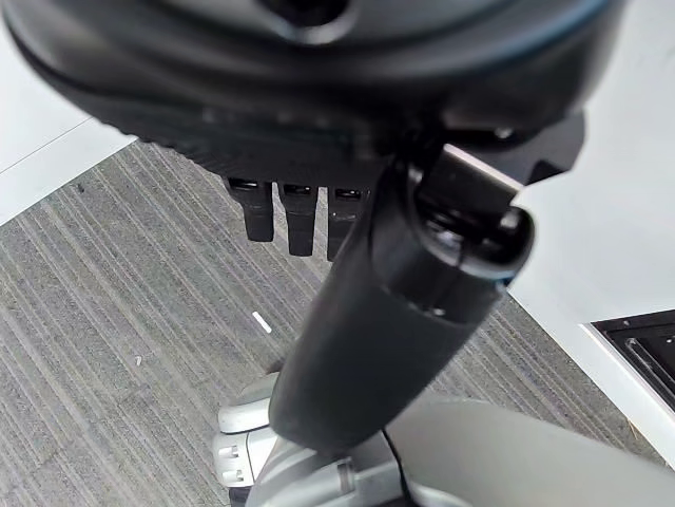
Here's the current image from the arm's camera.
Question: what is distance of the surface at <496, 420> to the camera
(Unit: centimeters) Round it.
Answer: 7 cm.

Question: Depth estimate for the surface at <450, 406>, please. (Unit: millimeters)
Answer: 75 mm.

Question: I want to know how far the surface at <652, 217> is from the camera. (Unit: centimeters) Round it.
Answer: 37 cm.

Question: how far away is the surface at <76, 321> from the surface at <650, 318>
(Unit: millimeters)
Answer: 936 mm.

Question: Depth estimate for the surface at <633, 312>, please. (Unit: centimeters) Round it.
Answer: 50 cm.

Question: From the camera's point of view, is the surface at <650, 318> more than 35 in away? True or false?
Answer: False.

